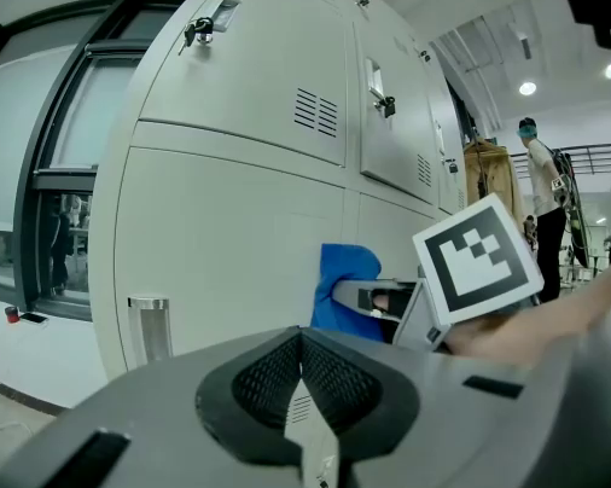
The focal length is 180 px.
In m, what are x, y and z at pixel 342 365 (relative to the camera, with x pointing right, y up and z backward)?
(0.017, -0.056, -0.074)

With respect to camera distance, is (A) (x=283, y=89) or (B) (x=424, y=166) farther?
(B) (x=424, y=166)

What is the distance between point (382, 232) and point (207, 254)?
25.7 cm

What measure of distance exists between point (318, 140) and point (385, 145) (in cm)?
14.5

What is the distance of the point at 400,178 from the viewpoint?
0.304 m

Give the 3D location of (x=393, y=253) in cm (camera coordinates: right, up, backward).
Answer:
(15.5, -1.7, -30.6)

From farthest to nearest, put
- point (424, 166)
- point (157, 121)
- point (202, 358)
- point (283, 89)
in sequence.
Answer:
point (424, 166), point (283, 89), point (157, 121), point (202, 358)

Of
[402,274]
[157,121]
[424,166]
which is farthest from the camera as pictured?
[424,166]

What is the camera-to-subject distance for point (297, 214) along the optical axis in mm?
214

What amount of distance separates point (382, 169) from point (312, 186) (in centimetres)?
14.1

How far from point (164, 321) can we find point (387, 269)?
0.323 m

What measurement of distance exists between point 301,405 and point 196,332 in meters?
0.208

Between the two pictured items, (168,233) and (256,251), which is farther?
(256,251)

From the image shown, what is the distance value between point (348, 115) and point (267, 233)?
8.83 inches

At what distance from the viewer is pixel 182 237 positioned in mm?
156

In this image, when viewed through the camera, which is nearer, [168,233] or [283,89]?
[168,233]

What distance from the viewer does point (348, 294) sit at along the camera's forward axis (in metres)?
0.187

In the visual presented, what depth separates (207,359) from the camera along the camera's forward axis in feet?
0.225

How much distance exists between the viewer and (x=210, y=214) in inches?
6.59

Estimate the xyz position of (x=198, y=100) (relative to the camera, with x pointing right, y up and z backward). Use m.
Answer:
(-0.116, 0.155, -0.147)

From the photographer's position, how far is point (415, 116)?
0.347 m

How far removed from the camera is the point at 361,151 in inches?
10.22

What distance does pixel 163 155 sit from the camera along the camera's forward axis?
0.456 ft
